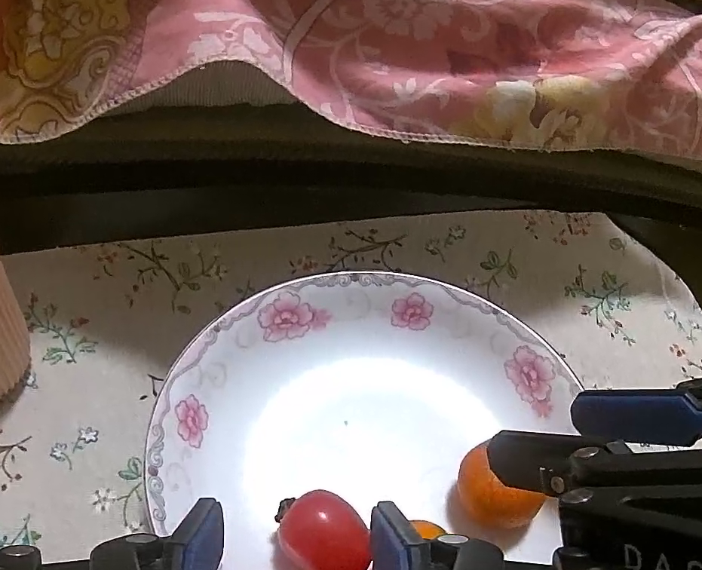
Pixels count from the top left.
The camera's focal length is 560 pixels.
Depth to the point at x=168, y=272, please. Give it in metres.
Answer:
0.286
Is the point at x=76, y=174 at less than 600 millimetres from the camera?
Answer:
yes
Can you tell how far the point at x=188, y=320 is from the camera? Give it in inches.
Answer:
10.9
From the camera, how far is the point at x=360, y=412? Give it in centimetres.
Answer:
24.1
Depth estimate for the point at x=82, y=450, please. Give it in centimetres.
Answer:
21.6
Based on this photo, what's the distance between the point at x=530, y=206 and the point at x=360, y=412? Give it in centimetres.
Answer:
15.0
